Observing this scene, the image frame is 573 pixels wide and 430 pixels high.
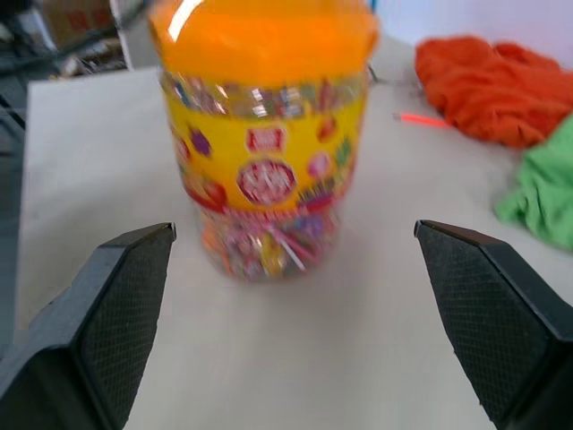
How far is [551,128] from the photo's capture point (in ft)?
1.464

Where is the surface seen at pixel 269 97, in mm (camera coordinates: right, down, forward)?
(-6, -61, 188)

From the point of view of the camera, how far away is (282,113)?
0.642 feet

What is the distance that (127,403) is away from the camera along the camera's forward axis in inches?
2.76

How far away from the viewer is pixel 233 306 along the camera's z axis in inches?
10.92

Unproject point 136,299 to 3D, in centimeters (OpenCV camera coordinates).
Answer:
(-3.1, 1.9, 7.4)

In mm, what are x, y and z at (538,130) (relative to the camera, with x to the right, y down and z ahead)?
(324, -103, 440)

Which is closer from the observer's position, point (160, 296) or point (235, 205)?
point (160, 296)

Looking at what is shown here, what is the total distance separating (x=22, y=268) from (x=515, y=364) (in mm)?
360

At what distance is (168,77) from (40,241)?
229 millimetres

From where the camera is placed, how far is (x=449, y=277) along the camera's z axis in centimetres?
8.4

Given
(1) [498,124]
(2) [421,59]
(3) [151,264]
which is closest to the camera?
(3) [151,264]

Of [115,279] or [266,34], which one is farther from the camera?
[266,34]

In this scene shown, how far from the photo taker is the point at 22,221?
34.5 centimetres

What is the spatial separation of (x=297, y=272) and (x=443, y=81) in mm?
376

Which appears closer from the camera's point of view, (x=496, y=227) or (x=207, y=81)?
(x=207, y=81)

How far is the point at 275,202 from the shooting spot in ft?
0.775

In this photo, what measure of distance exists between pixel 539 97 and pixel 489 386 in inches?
20.32

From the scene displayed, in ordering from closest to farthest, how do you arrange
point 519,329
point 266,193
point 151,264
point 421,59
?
point 519,329, point 151,264, point 266,193, point 421,59

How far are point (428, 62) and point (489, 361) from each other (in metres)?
0.580

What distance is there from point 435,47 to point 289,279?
480 millimetres

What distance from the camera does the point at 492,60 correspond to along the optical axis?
48.2cm

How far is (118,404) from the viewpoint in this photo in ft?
0.218
